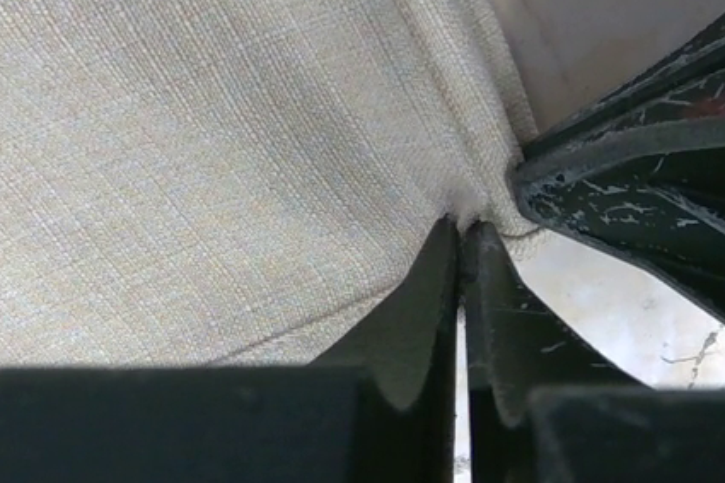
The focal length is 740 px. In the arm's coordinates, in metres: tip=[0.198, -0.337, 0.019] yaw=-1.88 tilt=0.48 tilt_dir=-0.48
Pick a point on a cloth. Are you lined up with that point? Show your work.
Cloth: at (130, 98)
Where the gripper would land: (463, 227)
Gap right in the image ~ -0.062 m
Gap up in the image ~ 0.031 m
Image right, in the arm's axes = (cos(yaw), sin(yaw)) = (cos(-1.88), sin(-1.88)) = (-0.304, -0.953)
Image up, in the arm's axes = (-sin(yaw), cos(yaw)) = (0.953, -0.304)
Move = gap right * image right + gap up * image up = -0.062 * (-0.304, -0.953) + 0.031 * (0.953, -0.304) = (0.048, 0.050) m
Target = tip + move = (0.198, -0.337) + (0.048, 0.050) = (0.246, -0.287) m
Distance to move = sqrt(0.048**2 + 0.050**2) = 0.069 m
Lined up (within 0.02 m)? 0.069 >= 0.02, so no
